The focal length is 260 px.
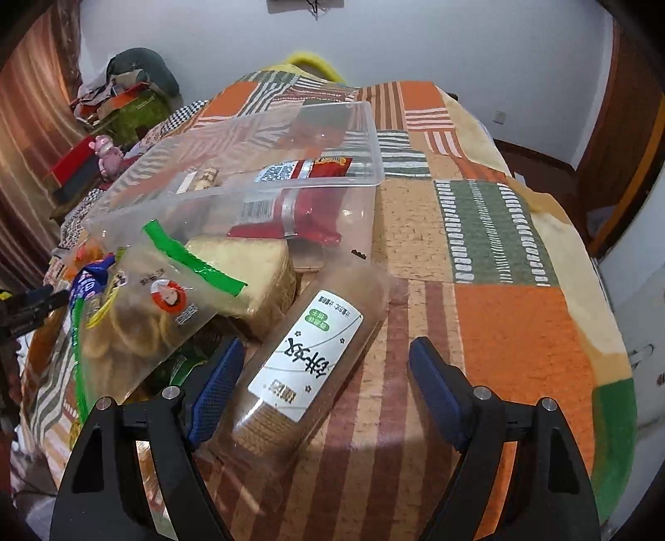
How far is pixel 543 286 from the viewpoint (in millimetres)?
142

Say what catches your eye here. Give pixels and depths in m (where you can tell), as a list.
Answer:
- red packet [304, 196]: 0.138 m
- pale bread pack [254, 279]: 0.130 m
- clear plastic bin [266, 167]

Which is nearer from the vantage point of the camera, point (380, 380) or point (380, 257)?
point (380, 380)

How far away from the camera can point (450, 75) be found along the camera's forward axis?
103.4 cm

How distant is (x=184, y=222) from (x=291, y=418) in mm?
140

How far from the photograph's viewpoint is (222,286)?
4.33 inches

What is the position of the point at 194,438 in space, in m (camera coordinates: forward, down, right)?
(0.057, 0.047, -0.038)

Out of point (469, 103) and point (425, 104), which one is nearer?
point (425, 104)

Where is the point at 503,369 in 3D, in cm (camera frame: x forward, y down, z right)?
(11.2, 5.2, 10.1)

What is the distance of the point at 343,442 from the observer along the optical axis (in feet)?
0.33

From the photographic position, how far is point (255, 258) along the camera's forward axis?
0.14 metres

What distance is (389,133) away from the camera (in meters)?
0.43

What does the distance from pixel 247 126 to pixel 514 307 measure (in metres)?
0.29

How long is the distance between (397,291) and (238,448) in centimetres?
12.7

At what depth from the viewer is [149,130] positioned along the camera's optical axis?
91.1 centimetres

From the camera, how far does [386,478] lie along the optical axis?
8.4 centimetres

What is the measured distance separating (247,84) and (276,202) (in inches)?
28.45

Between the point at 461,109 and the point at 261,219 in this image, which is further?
the point at 461,109
